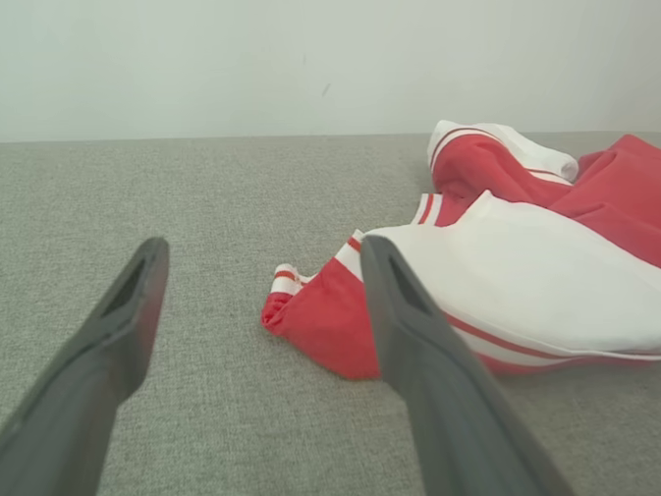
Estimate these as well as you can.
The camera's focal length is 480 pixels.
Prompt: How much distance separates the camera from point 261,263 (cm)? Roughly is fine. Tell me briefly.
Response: It's about 26cm away.

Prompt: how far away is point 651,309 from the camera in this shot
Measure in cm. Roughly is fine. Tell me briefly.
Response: It's roughly 23cm from the lens.

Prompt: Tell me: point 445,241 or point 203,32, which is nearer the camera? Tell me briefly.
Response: The closer one is point 445,241.

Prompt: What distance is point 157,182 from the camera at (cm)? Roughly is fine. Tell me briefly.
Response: I'd estimate 33cm.

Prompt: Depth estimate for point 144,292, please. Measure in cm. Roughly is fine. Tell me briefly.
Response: The camera is 9cm from point 144,292.

